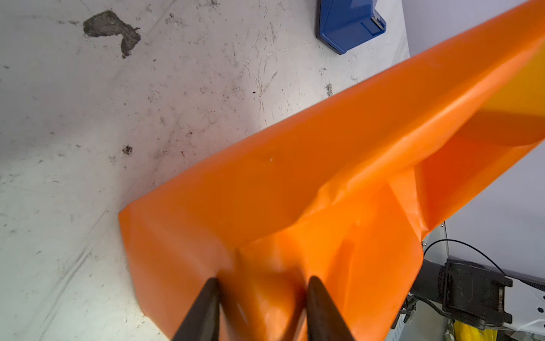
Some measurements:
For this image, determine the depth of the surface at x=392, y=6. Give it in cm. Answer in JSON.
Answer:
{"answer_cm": 48.4}
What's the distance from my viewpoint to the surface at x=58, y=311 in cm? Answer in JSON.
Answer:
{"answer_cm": 14.7}
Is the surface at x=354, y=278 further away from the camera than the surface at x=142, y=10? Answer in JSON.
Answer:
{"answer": false}
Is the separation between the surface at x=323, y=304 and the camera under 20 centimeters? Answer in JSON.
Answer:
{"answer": true}
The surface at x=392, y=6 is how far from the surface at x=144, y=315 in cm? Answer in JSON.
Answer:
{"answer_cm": 59.5}
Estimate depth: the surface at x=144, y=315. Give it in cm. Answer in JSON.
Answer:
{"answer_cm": 18.2}
